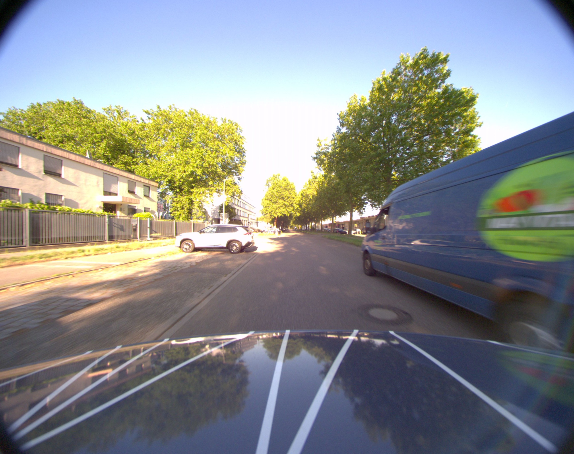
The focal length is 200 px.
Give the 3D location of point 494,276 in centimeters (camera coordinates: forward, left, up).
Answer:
(232, -237, -55)

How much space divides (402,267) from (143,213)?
25.2 meters

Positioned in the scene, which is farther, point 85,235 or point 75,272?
point 85,235

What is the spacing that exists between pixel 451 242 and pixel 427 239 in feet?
1.83

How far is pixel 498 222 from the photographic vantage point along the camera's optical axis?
93.3 inches

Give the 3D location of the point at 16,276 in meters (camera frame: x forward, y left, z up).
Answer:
(5.98, 8.06, -1.39)

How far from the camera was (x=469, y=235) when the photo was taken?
272cm

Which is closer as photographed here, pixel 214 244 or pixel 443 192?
pixel 443 192

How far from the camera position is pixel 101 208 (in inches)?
748

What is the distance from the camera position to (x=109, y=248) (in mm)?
13128

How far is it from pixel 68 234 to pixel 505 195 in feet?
58.7

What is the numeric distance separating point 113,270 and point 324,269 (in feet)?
26.4

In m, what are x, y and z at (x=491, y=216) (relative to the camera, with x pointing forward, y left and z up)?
(2.47, -2.49, 0.16)

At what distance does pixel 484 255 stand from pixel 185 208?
3475 centimetres

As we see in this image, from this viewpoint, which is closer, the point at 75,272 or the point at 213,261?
the point at 75,272

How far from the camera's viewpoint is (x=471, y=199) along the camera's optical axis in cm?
280

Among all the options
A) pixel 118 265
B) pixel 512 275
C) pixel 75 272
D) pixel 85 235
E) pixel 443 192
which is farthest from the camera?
pixel 85 235

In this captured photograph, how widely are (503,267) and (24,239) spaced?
1688cm

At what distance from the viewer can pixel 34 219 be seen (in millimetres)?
10129

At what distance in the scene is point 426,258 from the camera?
11.4 feet

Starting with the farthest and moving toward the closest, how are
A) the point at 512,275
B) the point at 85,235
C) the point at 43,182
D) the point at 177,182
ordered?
the point at 177,182, the point at 43,182, the point at 85,235, the point at 512,275

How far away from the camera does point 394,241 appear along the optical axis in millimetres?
4706

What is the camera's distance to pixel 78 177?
16833mm
